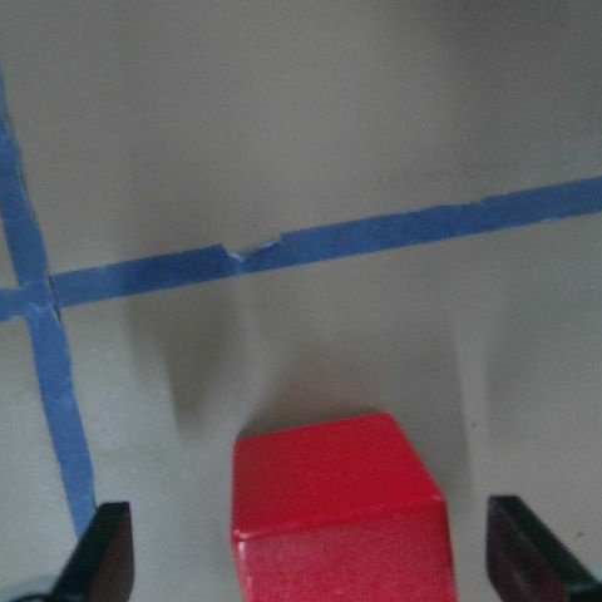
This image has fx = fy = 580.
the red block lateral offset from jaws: Right 0.2 inches.
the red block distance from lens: 5.3 inches.
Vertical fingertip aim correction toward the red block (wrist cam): Up.
